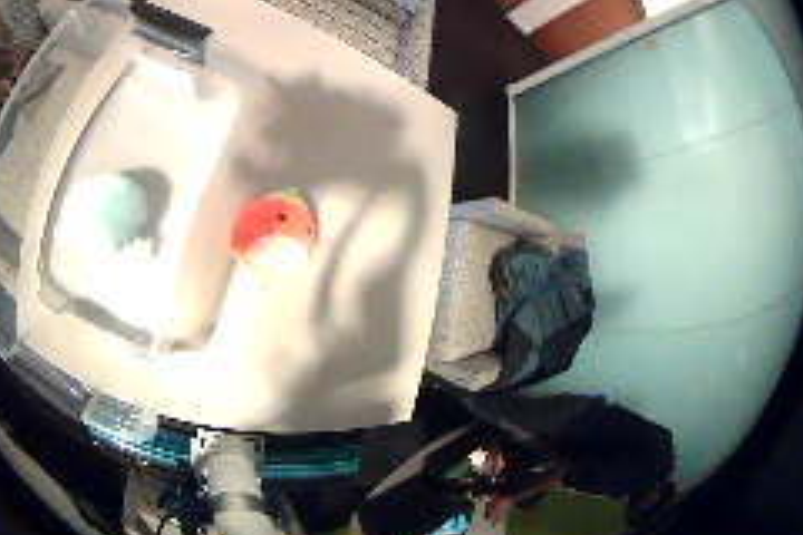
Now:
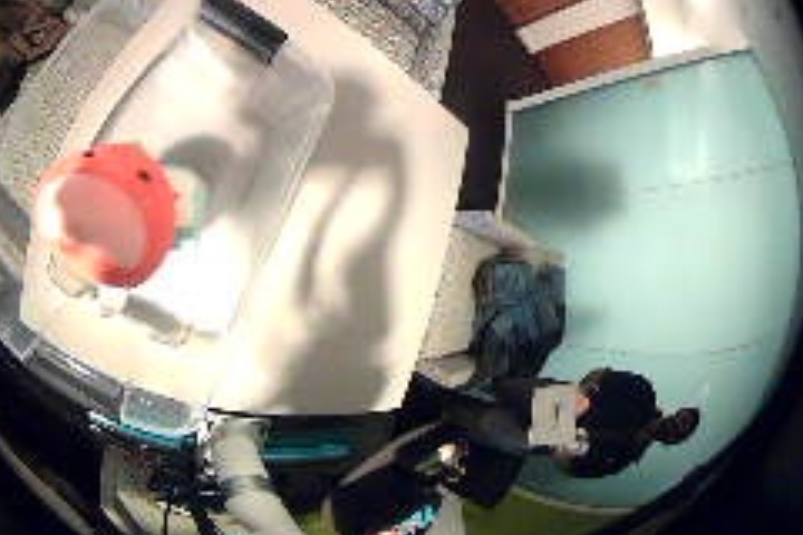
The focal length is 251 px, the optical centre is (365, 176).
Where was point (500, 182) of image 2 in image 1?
[509, 168]
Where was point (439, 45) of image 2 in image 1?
[421, 36]
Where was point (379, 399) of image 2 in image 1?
[382, 413]
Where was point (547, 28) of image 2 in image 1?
[537, 6]
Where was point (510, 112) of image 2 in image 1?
[511, 96]
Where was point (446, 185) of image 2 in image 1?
[443, 180]
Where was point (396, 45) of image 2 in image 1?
[377, 41]
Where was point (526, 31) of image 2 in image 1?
[517, 12]
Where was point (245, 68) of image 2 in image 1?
[188, 77]
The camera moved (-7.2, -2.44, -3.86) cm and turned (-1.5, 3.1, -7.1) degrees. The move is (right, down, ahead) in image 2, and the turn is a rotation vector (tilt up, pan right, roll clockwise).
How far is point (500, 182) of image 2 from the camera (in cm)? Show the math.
In image 1: (509, 168)
Lens distortion: too large to triangulate
Depth ≈ 237.5 cm
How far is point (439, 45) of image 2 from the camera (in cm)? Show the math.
In image 1: (421, 36)
Lens distortion: too large to triangulate
Depth ≈ 109.4 cm
